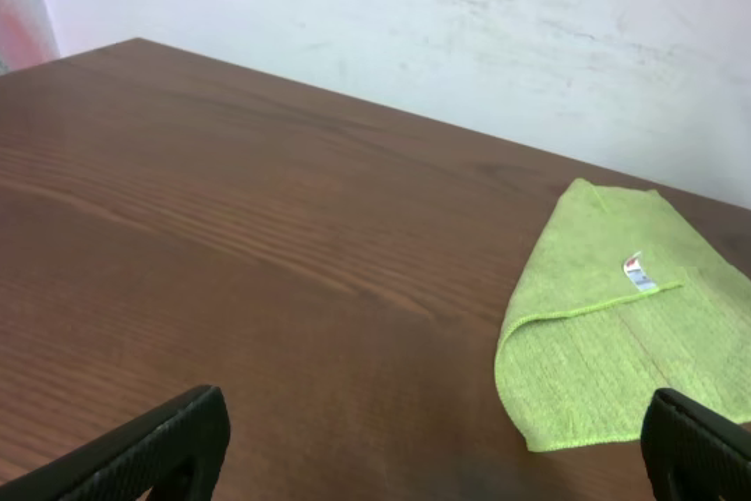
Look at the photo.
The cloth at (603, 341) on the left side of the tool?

No.

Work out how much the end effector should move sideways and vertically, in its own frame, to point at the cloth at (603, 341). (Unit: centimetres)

Right: 13.0 cm / down: 14.0 cm.

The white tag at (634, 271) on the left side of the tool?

No.

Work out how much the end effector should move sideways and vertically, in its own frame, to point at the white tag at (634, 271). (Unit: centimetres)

Right: 18.7 cm / down: 12.8 cm.

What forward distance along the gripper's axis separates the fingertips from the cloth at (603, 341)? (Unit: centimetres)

20.8 cm.

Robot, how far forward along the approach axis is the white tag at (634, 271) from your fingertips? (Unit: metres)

0.296 m.

